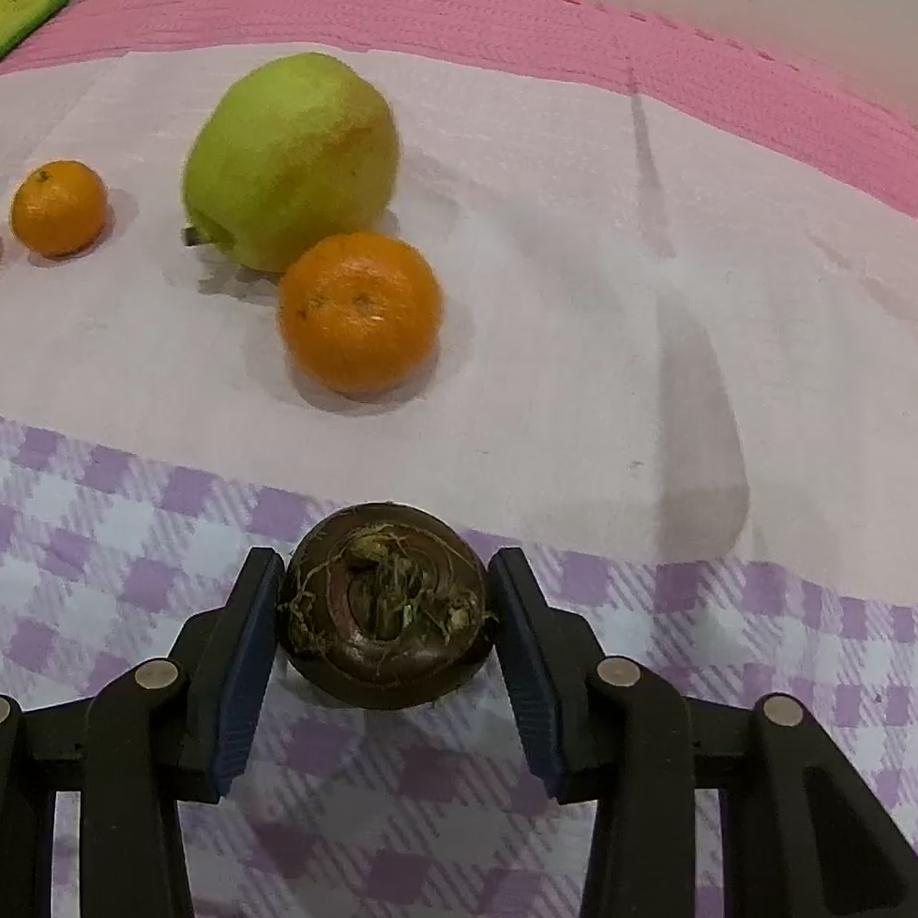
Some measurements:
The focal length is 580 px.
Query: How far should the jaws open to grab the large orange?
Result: Something like 4 centimetres.
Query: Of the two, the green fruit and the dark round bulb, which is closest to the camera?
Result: Should be the dark round bulb.
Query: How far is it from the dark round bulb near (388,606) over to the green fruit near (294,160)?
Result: About 11 centimetres.
